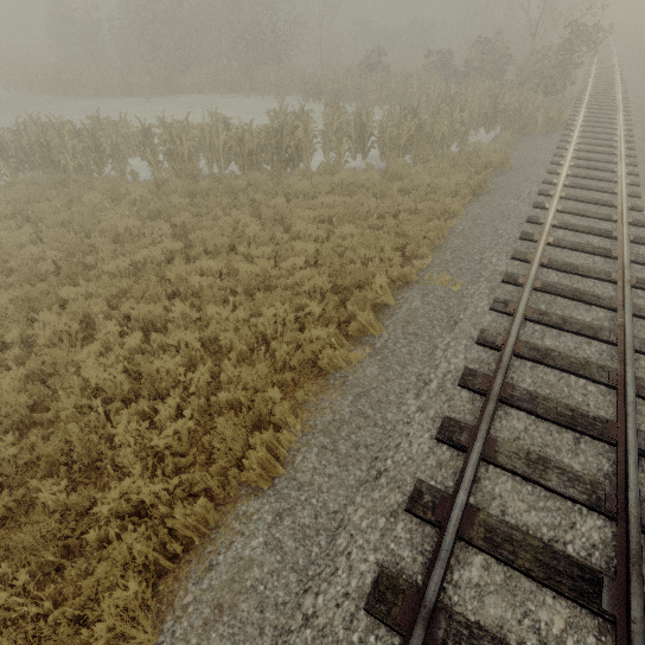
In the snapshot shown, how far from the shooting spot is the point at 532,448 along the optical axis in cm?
471

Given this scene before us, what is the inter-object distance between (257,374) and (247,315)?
1.66m

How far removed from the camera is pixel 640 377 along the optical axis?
5548 millimetres

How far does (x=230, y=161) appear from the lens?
49.0ft

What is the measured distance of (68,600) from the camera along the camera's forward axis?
3992mm

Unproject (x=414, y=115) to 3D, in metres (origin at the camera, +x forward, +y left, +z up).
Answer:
(15.78, -3.74, 8.44)

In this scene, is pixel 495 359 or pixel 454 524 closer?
pixel 454 524

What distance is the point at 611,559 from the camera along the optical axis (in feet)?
12.4

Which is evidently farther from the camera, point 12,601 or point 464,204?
point 464,204

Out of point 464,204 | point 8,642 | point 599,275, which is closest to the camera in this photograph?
point 8,642

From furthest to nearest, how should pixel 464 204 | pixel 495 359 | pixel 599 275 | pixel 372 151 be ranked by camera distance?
pixel 372 151 → pixel 464 204 → pixel 599 275 → pixel 495 359

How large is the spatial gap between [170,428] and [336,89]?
25.1 m

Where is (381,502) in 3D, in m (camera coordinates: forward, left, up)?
(4.20, -0.65, -2.00)

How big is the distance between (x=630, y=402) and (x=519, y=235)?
5199 mm

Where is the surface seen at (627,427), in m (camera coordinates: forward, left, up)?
(4.69, -3.72, -1.28)

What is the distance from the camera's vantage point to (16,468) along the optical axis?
5.17 m

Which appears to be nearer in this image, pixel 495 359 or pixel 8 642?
pixel 8 642

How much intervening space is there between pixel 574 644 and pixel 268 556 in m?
2.81

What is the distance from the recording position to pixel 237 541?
4.05m

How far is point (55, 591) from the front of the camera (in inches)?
160

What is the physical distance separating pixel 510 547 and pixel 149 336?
21.8 feet

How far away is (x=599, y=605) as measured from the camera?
342 centimetres
